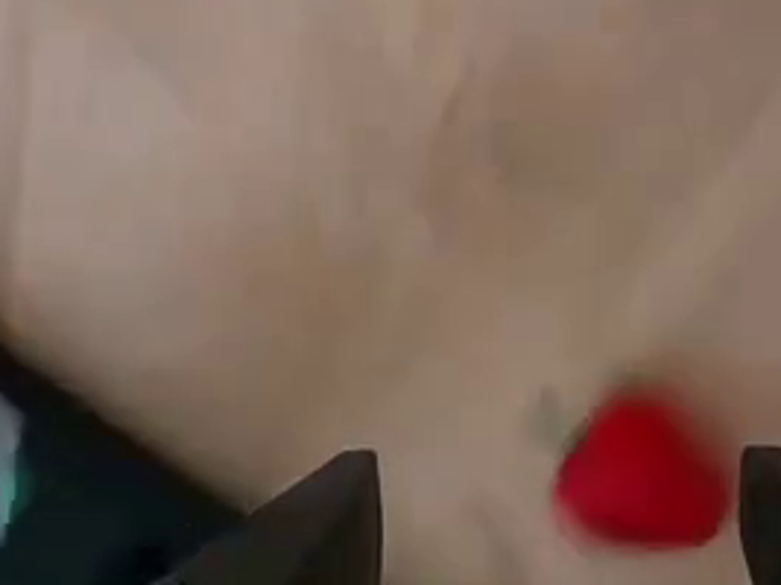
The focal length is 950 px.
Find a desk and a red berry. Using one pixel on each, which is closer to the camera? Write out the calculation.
Desk: pixel (694, 62), depth ≈ 15.9 cm
Red berry: pixel (642, 472), depth ≈ 18.8 cm
Depths: 15.9 < 18.8
Answer: desk
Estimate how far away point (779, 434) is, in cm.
19.1
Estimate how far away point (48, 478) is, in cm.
26.2
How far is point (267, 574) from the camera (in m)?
0.072
